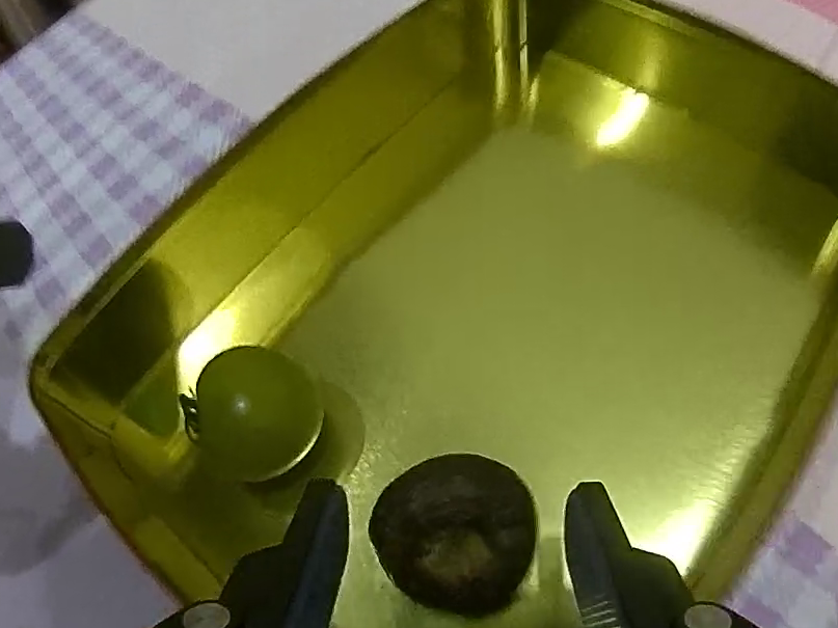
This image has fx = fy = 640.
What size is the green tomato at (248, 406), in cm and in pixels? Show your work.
Actual size ≈ 3.6 cm
Edge pixels: (213, 359), (292, 465)
Apparent size = √((292 - 213)² + (465 - 359)²) = 132 px
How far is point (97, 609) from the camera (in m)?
0.163
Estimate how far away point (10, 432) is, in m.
0.195
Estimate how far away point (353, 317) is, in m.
0.202
